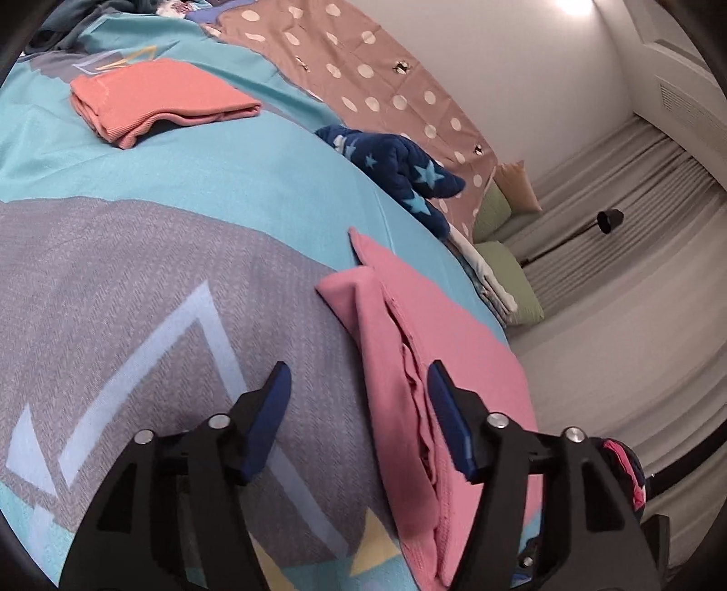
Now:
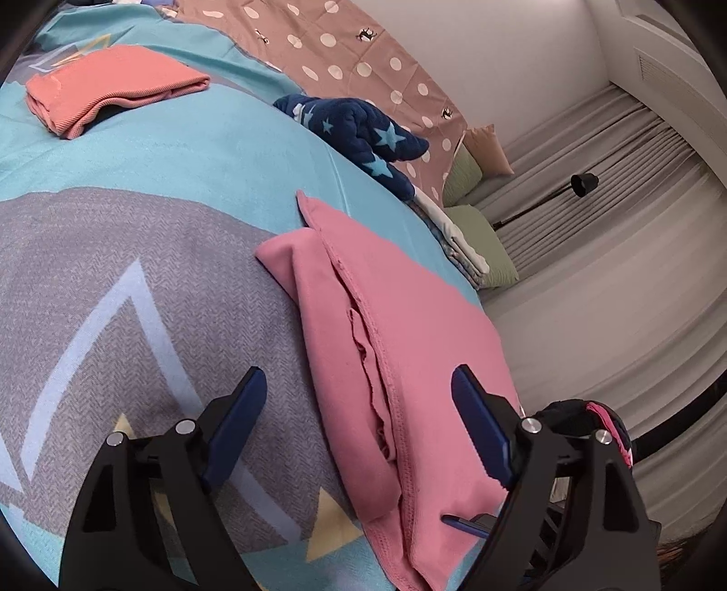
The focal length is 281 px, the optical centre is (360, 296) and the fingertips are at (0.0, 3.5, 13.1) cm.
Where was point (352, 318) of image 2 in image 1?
[404, 353]
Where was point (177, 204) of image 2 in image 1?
[242, 231]
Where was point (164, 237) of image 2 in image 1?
[231, 263]
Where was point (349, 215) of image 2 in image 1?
[394, 252]
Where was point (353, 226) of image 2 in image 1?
[399, 265]
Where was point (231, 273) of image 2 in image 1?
[293, 305]
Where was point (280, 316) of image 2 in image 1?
[338, 348]
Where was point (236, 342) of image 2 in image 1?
[298, 370]
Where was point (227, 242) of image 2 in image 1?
[291, 274]
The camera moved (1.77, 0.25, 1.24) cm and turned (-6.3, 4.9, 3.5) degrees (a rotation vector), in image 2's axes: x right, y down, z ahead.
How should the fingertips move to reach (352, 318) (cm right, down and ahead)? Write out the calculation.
Match in image 1: (404, 353)
Lens distortion: small
Corrected for the turn = (404, 353) rotated by (6.3, -4.9, -3.5) degrees = (382, 319)
Shift in x = 382 − 352 = 30 px
Pixels from centre = 382 − 360 = 22 px
Depth = (focal length × move right − pixels from centre × move ahead) ÷ shift = (281 × 1.77 − 22 × 1.24) ÷ 30 = (497.37 − 27.28) ÷ 30 = 470.09 ÷ 30 = 15.7 cm
Right of the camera = (x − centre x) × depth ÷ focal length = (352 − 360) × 15.7 ÷ 281 = -0.4 cm
Down from the camera = (y − centre y) × depth ÷ focal length = (318 − 296) × 15.7 ÷ 281 = 1.2 cm
Offset = (right, down, depth) − fingertips = (-0.4, 1.2, 15.7) − (0.0, 3.5, 13.1) = (-0.4, -2.3, 2.6) cm
Is that point where the fingertips would close? no
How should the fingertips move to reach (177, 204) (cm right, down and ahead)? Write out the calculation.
Match in image 1: (242, 231)
Lens distortion: too large to triangulate
Estimated depth ≈ 12.5 cm
Right of the camera ≈ -10.1 cm
Down from the camera ≈ -5.1 cm
Offset = (right, down, depth) − fingertips = (-10.1, -5.1, 12.5) − (0.0, 3.5, 13.1) = (-10.1, -8.6, -0.6) cm
Is that point where the fingertips would close? no
